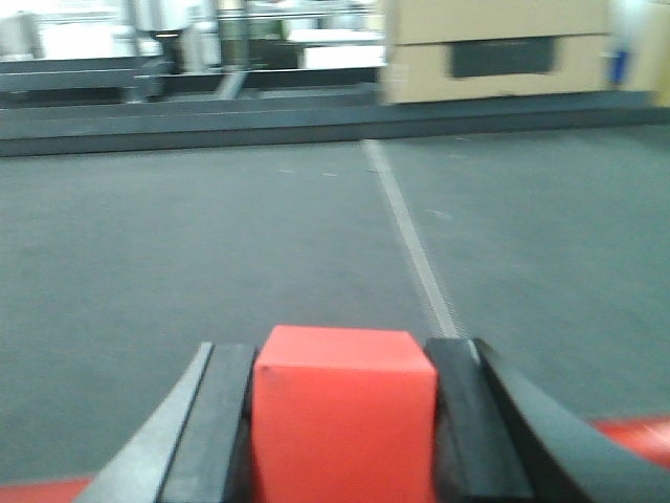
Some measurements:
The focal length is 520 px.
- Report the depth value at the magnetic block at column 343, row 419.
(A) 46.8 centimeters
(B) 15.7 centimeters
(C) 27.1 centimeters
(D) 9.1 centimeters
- D
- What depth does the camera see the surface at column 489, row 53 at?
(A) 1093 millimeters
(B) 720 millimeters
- A
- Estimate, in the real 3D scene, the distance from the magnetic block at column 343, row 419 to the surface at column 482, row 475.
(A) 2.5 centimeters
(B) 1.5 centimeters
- A
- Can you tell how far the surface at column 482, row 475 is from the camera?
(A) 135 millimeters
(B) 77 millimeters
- B
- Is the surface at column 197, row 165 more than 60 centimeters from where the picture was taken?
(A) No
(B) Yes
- B
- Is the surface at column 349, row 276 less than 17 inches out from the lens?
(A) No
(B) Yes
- A
